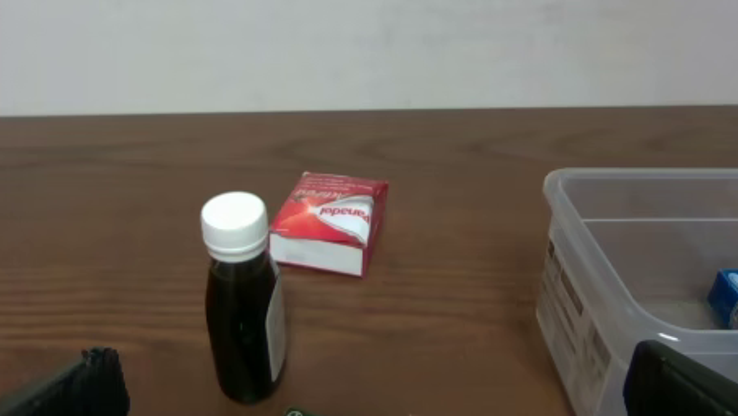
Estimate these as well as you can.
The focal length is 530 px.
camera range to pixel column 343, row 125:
583 mm
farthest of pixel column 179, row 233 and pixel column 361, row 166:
pixel column 361, row 166
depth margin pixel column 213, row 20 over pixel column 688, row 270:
206 mm
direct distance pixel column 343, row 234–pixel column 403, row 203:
110 mm
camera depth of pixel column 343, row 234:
360 mm
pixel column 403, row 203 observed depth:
457 mm
